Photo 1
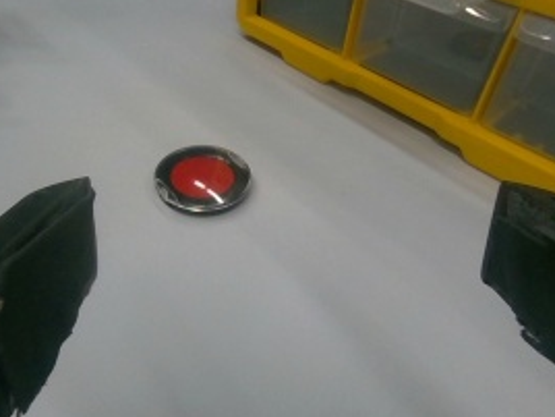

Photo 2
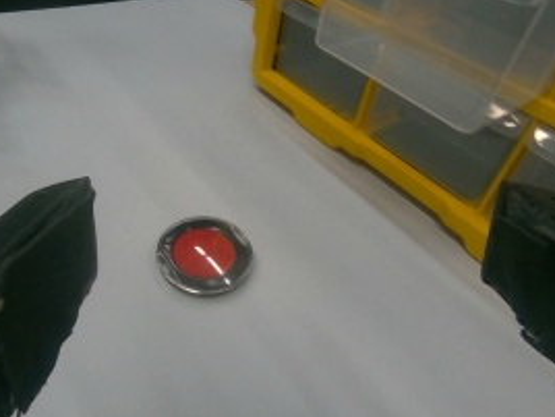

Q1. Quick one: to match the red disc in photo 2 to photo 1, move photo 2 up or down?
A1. up

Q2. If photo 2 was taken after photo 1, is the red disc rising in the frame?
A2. no

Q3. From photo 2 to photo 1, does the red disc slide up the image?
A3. yes

